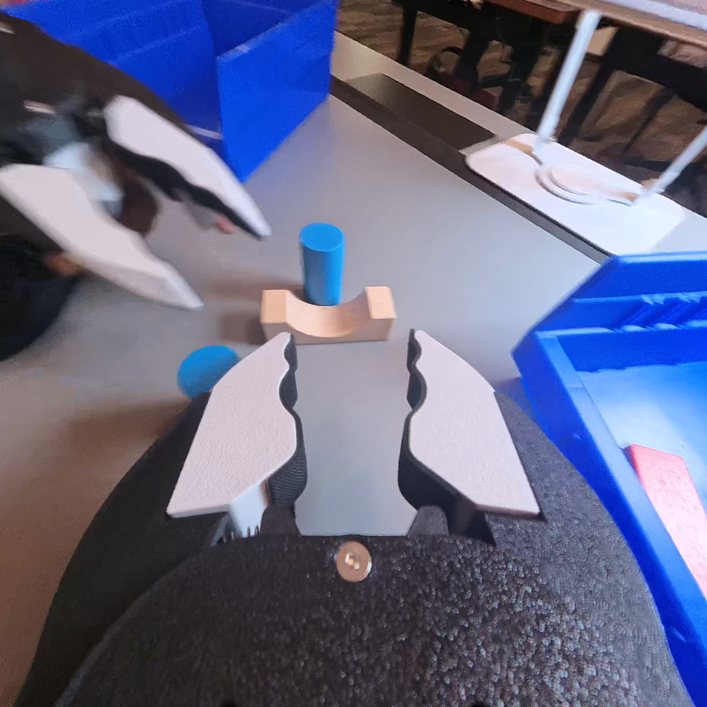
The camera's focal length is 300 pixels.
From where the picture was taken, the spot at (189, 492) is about 2.5 inches away.
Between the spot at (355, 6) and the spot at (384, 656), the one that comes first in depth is the spot at (384, 656).
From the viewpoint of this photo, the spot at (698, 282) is 6.3 inches away.
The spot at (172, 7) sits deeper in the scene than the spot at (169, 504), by 12.5 inches.
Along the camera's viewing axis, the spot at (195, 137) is 6.5 inches out.
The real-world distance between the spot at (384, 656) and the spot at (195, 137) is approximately 8.9 inches.
